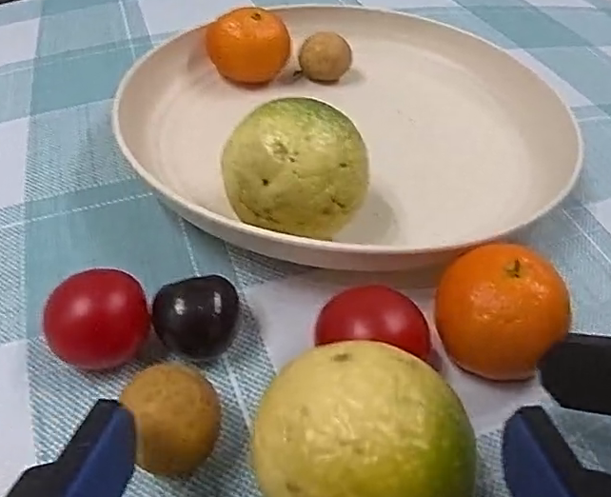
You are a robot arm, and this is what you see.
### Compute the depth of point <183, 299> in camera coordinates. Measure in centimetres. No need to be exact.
around 16 cm

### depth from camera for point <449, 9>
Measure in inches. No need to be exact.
around 15 in

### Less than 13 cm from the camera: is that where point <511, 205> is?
no

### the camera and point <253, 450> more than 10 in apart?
no

